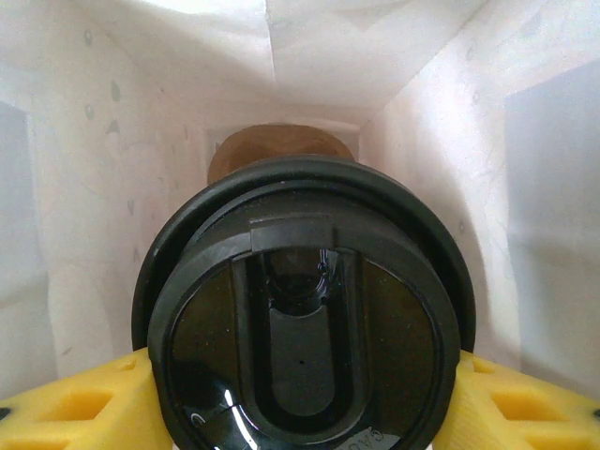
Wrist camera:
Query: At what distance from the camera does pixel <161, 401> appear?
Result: It's roughly 0.087 meters from the lens.
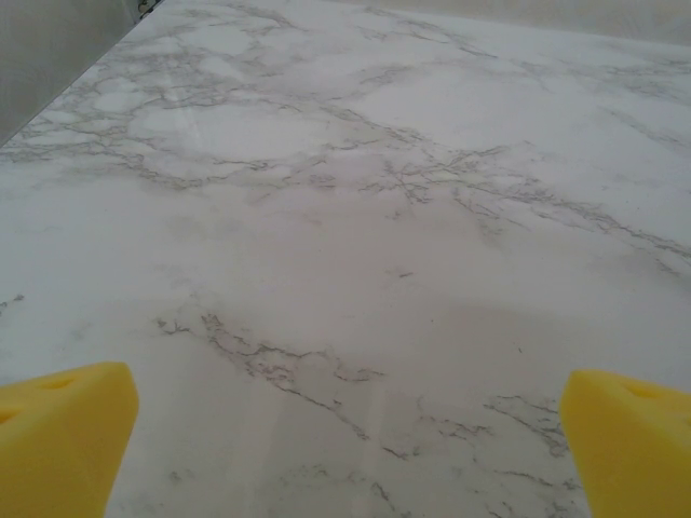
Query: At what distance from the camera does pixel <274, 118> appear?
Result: It's roughly 0.268 meters from the lens.
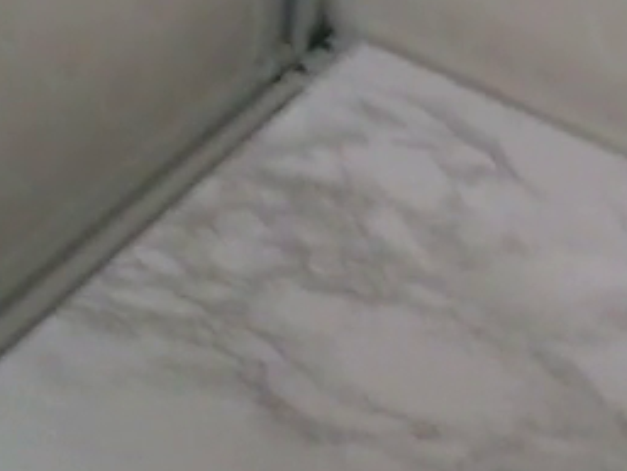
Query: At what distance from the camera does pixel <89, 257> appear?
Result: It's roughly 0.424 meters from the lens.
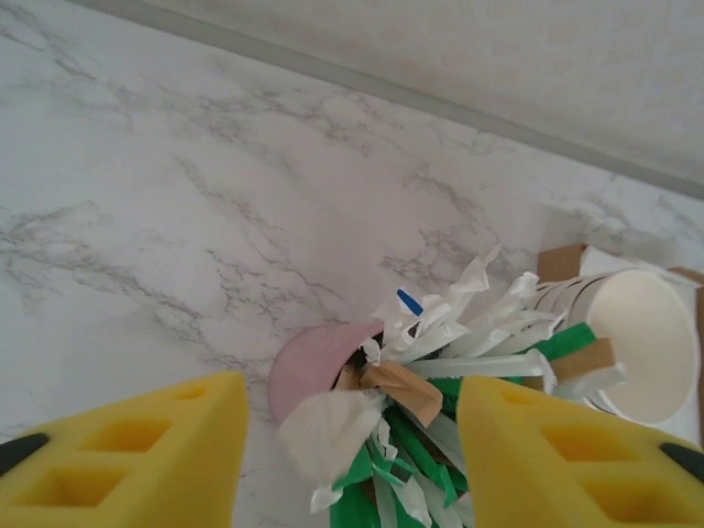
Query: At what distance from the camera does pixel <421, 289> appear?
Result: It's roughly 0.414 meters from the lens.
